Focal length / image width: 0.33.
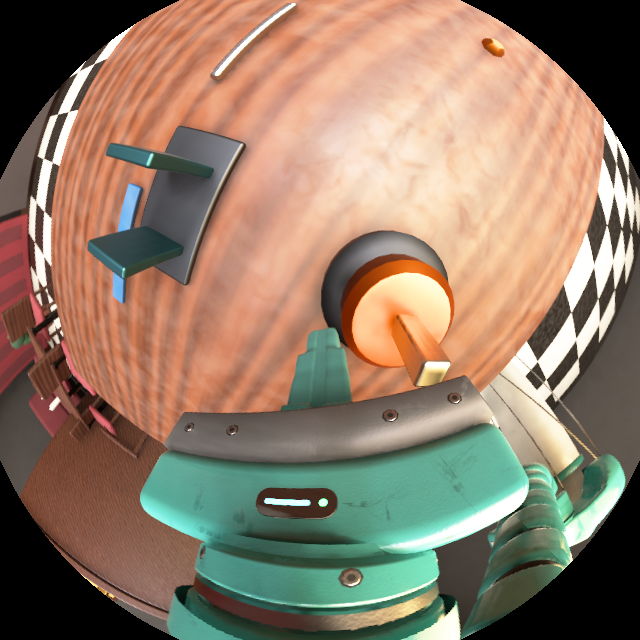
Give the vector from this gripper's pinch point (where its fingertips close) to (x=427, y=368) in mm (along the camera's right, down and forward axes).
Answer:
(54, 11, -52)

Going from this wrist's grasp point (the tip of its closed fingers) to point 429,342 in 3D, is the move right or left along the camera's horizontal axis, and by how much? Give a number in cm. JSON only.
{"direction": "right", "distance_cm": 6.3}

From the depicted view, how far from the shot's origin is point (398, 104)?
0.384 ft

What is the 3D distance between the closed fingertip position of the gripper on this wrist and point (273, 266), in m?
0.101

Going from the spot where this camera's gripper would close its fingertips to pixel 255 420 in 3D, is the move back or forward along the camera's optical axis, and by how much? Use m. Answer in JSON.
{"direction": "back", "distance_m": 0.089}

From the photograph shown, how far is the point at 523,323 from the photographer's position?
0.713 feet

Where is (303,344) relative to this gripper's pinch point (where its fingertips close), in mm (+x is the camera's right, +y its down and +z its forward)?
(-23, 14, 95)

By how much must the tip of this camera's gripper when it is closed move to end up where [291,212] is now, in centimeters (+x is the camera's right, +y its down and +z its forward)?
(-3.0, -11.7, 2.8)

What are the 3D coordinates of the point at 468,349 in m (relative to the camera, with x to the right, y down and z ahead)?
(0.207, 0.041, 0.242)

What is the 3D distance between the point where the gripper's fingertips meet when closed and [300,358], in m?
0.038

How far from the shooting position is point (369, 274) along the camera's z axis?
145mm

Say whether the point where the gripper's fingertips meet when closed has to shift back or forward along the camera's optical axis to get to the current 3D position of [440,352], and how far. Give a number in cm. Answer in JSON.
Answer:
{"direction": "back", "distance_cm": 4.5}

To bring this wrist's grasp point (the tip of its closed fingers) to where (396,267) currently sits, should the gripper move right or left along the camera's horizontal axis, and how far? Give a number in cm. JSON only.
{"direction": "right", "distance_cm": 5.1}

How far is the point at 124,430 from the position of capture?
154.2 centimetres

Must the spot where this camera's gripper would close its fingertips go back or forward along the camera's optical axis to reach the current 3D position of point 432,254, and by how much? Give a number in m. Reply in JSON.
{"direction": "forward", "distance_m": 0.020}

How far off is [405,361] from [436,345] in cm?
2.2

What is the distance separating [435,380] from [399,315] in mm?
58

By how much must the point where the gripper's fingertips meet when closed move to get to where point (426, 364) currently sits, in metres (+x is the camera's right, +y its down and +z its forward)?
(0.053, 0.008, -0.052)

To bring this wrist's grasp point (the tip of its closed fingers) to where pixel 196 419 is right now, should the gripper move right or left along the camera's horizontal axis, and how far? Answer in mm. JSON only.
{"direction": "left", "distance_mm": 51}

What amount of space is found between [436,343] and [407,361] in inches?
0.85
